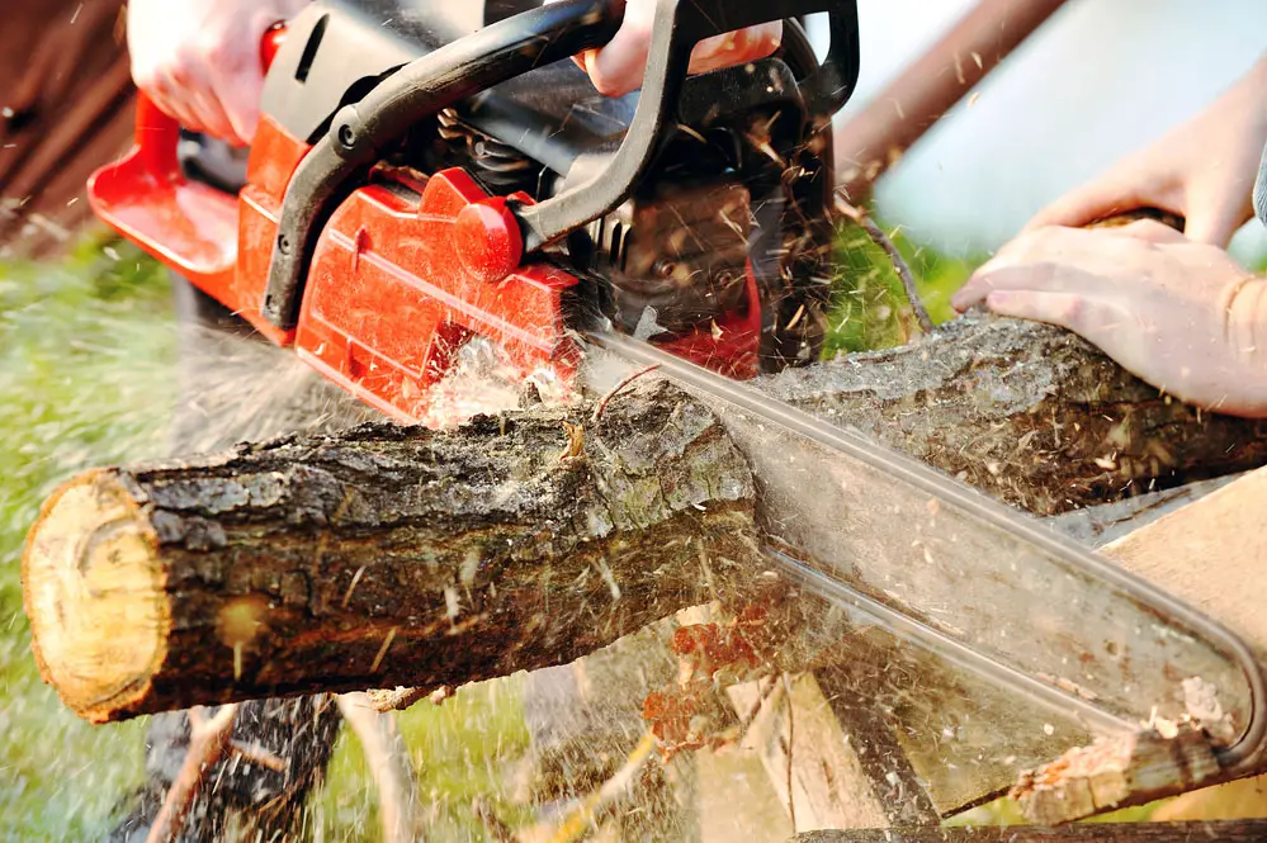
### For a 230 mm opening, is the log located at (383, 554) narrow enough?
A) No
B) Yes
B)

